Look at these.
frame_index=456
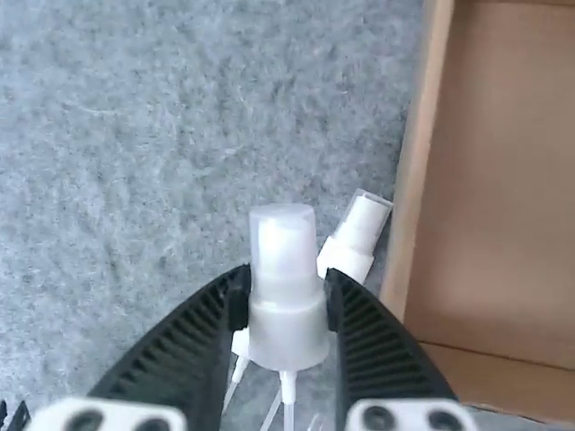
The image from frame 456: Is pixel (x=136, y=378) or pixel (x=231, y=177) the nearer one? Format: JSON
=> {"answer": "pixel (x=136, y=378)"}
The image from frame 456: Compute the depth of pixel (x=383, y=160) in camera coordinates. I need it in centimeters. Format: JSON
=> {"answer_cm": 19.5}
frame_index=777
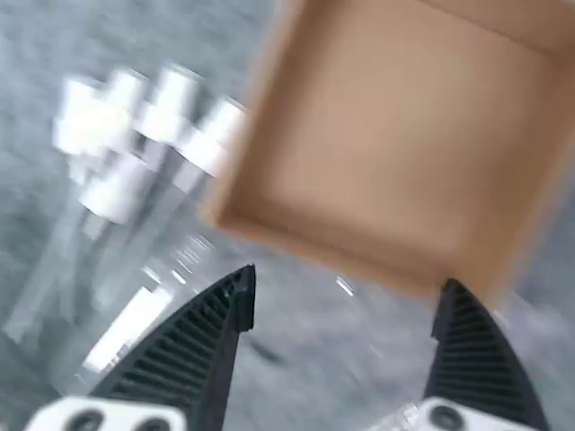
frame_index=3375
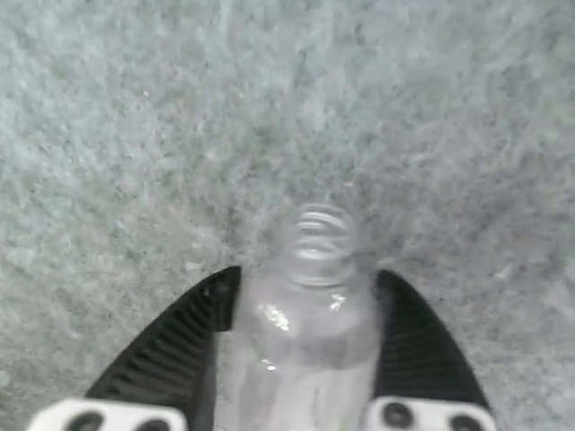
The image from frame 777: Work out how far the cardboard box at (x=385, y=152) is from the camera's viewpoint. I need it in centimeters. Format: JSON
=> {"answer_cm": 25.6}
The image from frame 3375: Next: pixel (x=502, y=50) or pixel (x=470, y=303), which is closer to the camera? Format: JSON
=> {"answer": "pixel (x=502, y=50)"}
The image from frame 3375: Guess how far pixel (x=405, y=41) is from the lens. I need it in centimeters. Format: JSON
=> {"answer_cm": 10.0}
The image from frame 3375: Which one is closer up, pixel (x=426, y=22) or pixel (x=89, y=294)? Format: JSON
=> {"answer": "pixel (x=426, y=22)"}
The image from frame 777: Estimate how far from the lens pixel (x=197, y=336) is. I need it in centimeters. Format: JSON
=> {"answer_cm": 10.0}
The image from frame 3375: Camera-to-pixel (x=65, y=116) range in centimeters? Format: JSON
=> {"answer_cm": 11.9}
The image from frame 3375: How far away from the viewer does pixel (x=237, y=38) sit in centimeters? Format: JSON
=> {"answer_cm": 10.4}
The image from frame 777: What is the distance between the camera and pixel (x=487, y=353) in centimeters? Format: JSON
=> {"answer_cm": 9.3}
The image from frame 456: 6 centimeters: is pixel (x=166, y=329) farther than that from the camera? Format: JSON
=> {"answer": true}
